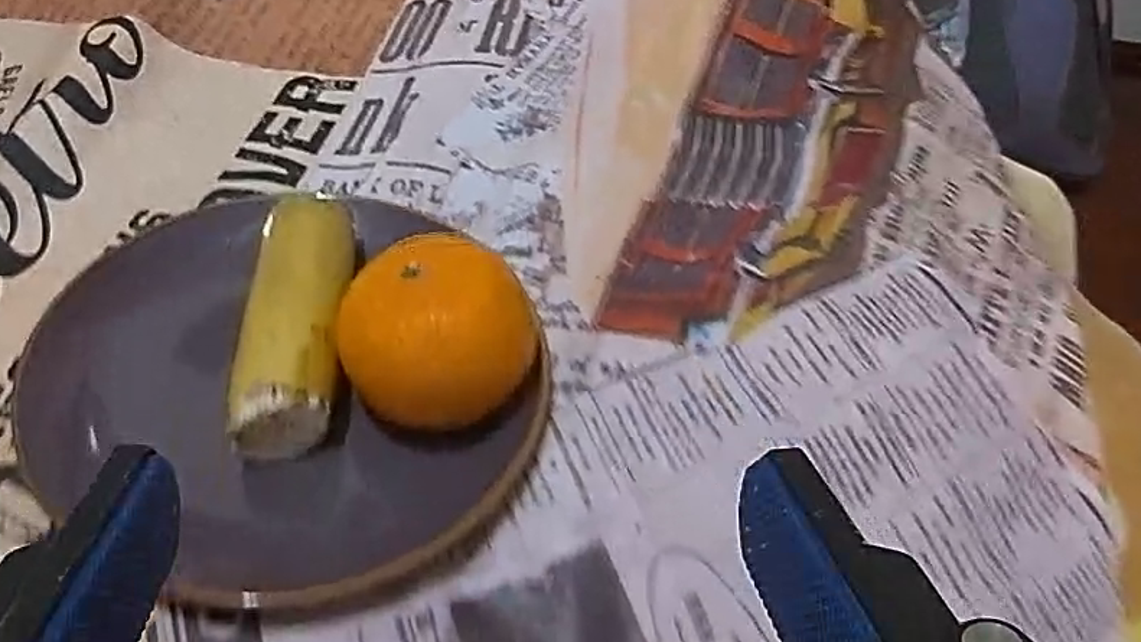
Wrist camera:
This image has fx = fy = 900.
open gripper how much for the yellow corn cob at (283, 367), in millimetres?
My estimate is 34 millimetres.
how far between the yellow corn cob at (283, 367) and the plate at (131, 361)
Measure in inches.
Somewhere around 3.1 inches.
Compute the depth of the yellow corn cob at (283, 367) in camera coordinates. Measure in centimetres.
Roughly 28.8 centimetres from the viewpoint.
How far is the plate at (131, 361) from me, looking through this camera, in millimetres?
Looks like 327 millimetres.
